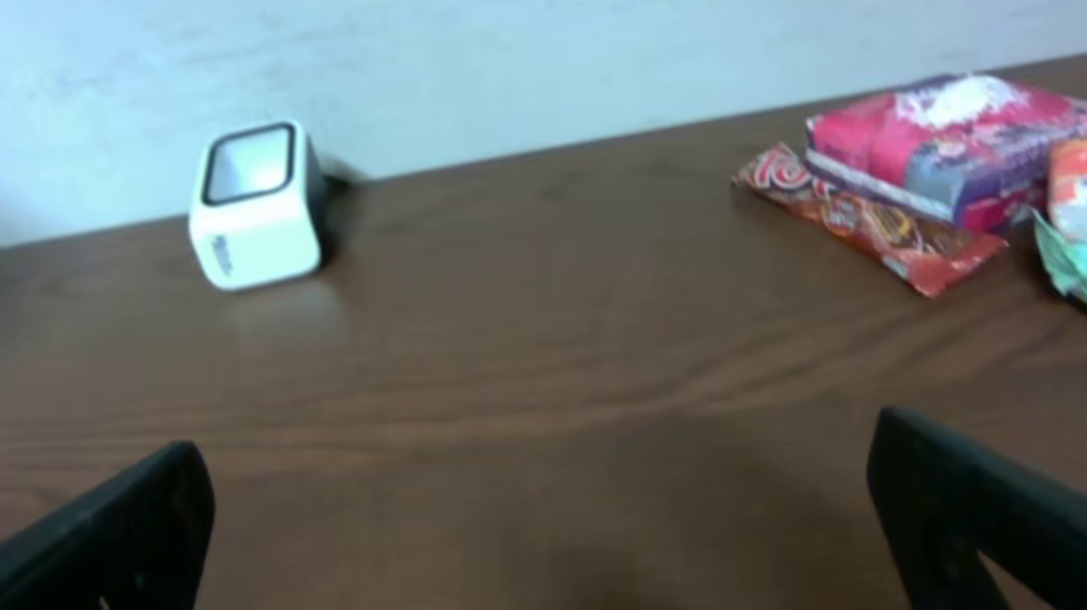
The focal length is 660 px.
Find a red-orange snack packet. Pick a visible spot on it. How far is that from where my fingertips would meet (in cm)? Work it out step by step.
Where the fingertips would meet: at (517, 484), depth ≈ 9.5 cm
Red-orange snack packet: at (932, 253), depth ≈ 35.5 cm
Forward = object depth − fingertip depth = 35.5 − 9.5 = 26.0 cm
Right of the fingertips ≈ 22.6 cm
Down from the fingertips ≈ -2.9 cm
Total distance = √(forward² + right² + down²) = √(26.0² + 22.6² + (-2.9)²) = 34.6 cm
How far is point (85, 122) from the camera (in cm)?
59.7
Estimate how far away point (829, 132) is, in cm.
43.4
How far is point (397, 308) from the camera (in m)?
0.439
